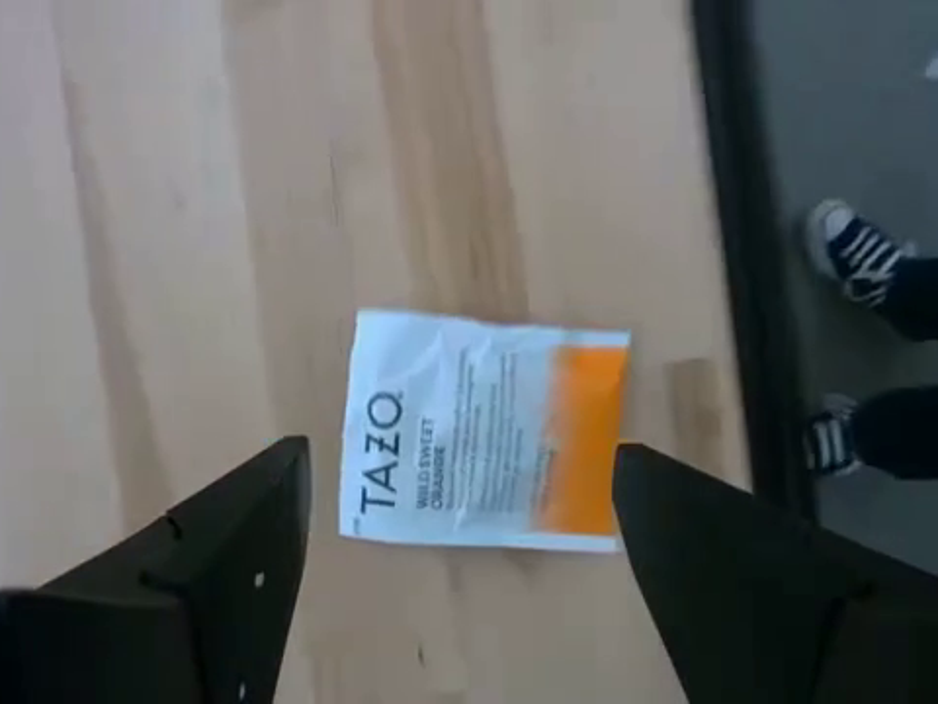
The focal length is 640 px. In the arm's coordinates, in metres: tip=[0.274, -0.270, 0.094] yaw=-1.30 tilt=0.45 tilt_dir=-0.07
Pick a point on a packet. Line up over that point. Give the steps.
Packet: at (483, 401)
Going straight down, the gripper lands at: (401, 441)
Error right in the image ≈ 0.026 m
Error up in the image ≈ 0.011 m
Image right, in the arm's axes = (cos(yaw), sin(yaw)) = (cos(-1.30), sin(-1.30)) = (0.267, -0.964)
Image up, in the arm's axes = (-sin(yaw), cos(yaw)) = (0.964, 0.267)
Move = error right × image right + error up × image up = 0.026 × (0.267, -0.964) + 0.011 × (0.964, 0.267) = (0.018, -0.022) m
Goal = tip + move = (0.274, -0.270) + (0.018, -0.022) = (0.292, -0.292) m
Length of the move = √(0.018² + (-0.022)²) = 0.028 m
Lined up to begin with (within 0.02 m)? 0.028 ≥ 0.02, so no
